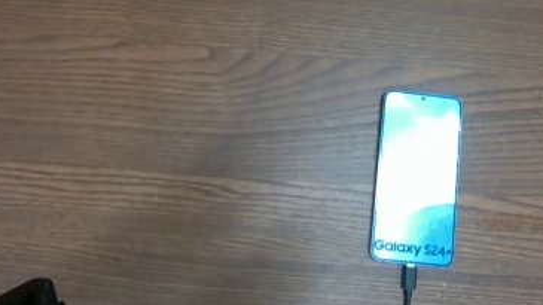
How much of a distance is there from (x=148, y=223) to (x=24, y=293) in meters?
0.36

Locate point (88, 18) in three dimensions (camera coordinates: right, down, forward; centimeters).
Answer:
(-17.4, -12.8, 46.9)

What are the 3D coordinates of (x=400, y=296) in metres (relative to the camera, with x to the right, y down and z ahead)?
(0.117, 0.130, 0.433)

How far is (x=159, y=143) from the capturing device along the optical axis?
453 millimetres

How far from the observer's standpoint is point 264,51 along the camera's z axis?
1.520 ft

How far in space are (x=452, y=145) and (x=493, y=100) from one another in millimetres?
64

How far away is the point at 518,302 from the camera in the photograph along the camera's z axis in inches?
16.96

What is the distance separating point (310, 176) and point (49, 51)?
272 mm

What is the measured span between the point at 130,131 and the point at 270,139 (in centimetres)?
12.9

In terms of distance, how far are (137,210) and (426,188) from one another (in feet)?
0.86

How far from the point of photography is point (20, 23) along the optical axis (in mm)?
470

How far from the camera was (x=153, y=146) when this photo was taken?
452 millimetres

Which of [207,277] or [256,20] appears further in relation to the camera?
[256,20]

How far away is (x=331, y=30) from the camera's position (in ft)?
1.53

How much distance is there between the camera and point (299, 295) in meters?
0.43

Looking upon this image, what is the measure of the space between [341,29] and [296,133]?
112mm

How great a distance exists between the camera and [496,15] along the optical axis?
0.47 meters

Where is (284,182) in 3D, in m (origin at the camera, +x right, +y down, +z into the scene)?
(0.013, 0.027, 0.447)

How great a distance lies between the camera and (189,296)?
17.18 inches
